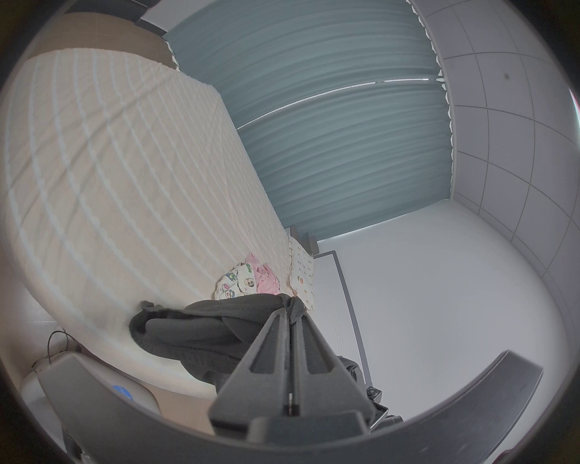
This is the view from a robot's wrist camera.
Q: between pixel (314, 93) and pixel (337, 158) which is further from camera
A: pixel (337, 158)
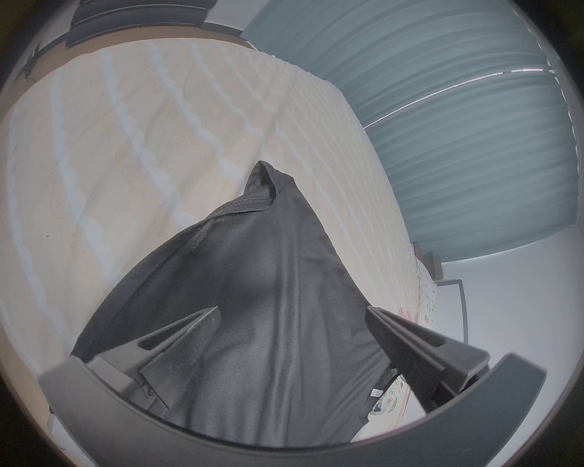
Q: between pixel (195, 192) and pixel (403, 136) which is further from camera
A: pixel (403, 136)
